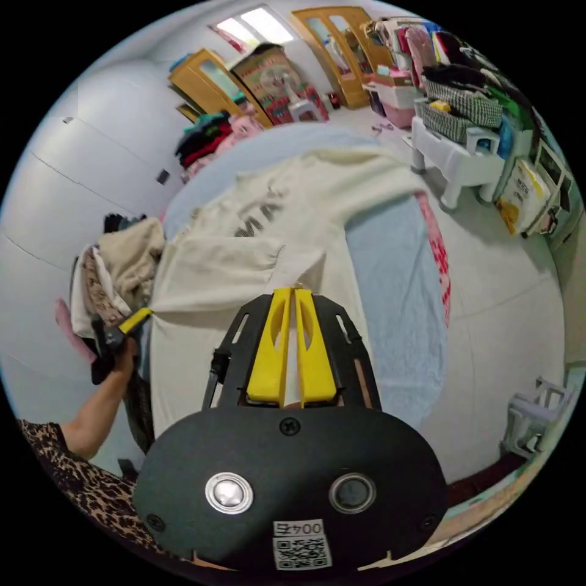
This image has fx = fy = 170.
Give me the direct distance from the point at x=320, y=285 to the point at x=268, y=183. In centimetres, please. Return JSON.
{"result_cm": 28.7}
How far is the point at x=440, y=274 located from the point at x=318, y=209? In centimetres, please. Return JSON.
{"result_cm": 19.6}
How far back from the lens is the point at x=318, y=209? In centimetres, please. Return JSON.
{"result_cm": 24.6}
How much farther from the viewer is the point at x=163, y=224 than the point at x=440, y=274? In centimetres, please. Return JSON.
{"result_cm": 54.1}
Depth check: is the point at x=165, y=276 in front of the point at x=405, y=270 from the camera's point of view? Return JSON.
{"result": false}
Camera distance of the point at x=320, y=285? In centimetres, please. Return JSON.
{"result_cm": 21.6}
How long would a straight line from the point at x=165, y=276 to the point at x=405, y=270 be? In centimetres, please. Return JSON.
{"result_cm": 60.1}
